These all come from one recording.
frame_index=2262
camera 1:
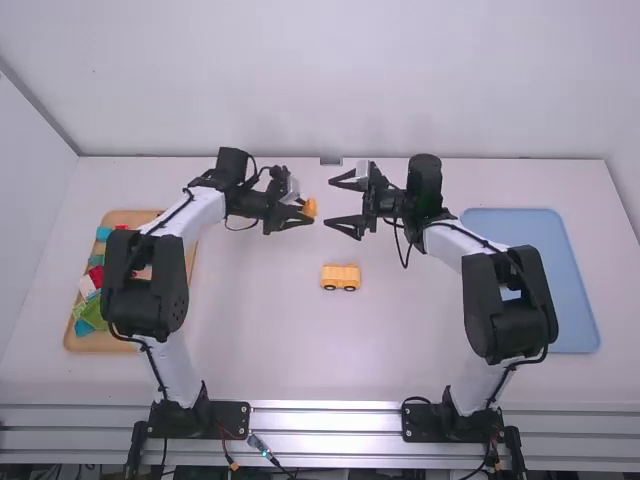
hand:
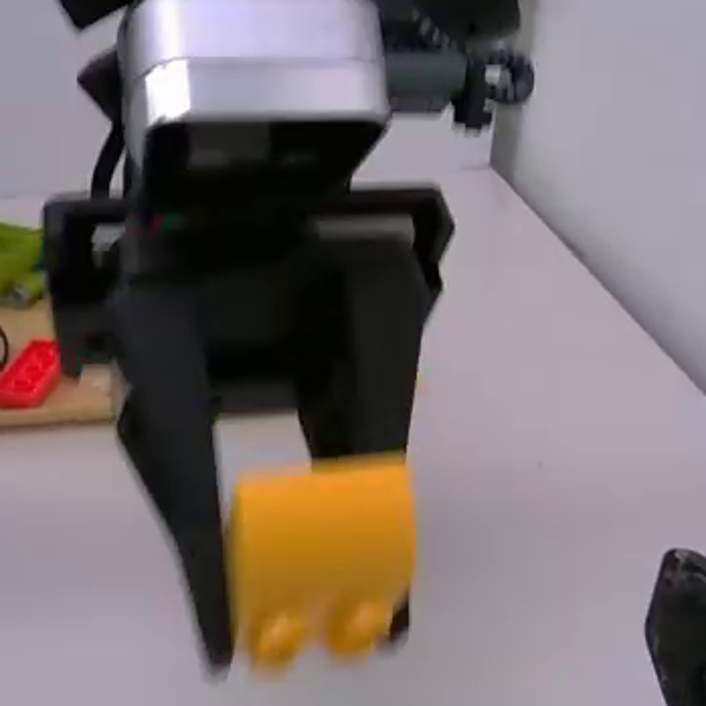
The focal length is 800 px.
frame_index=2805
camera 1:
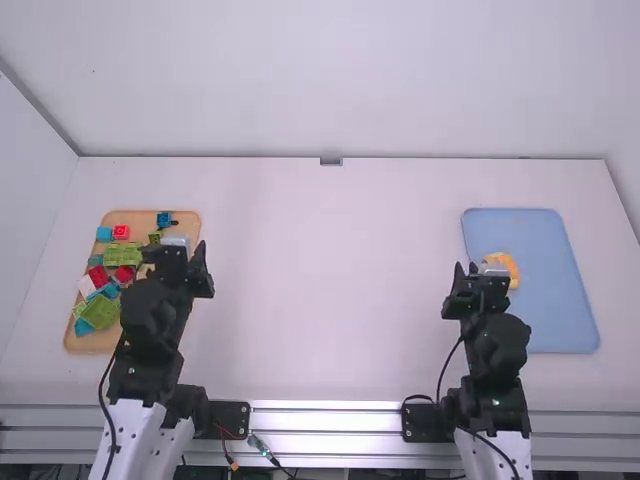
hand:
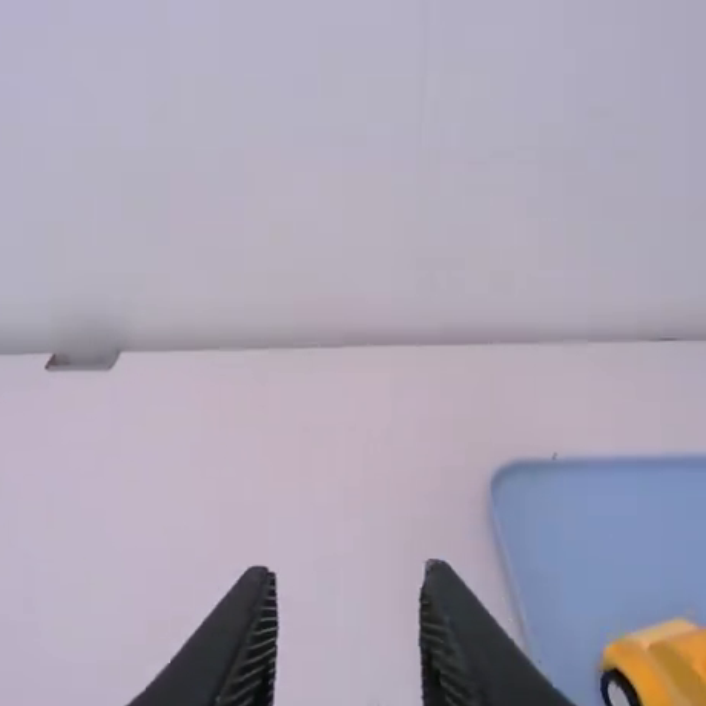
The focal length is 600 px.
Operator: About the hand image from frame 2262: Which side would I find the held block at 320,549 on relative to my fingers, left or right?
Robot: Right
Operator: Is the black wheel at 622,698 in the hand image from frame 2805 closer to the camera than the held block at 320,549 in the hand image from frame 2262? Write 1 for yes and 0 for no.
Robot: 0
